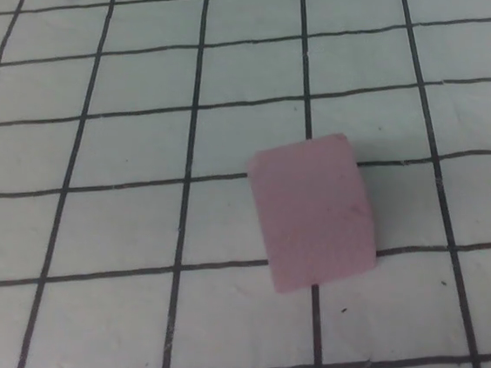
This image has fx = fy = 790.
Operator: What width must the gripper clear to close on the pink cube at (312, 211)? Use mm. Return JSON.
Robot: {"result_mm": 35}
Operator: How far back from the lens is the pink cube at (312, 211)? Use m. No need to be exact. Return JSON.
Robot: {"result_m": 0.24}
